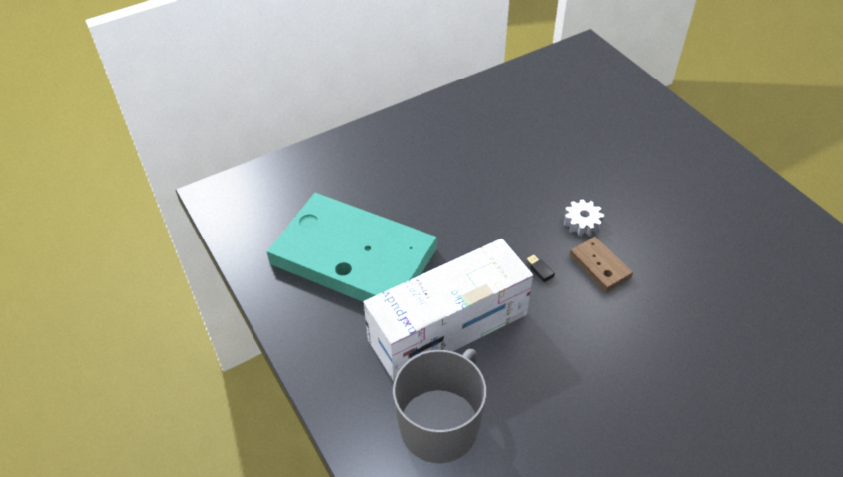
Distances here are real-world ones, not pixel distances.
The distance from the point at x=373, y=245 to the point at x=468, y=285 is 0.173 meters.
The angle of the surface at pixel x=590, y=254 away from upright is 89 degrees.
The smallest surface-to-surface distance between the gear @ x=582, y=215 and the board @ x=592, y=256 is 0.012 meters.
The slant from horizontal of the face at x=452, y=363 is 88 degrees.
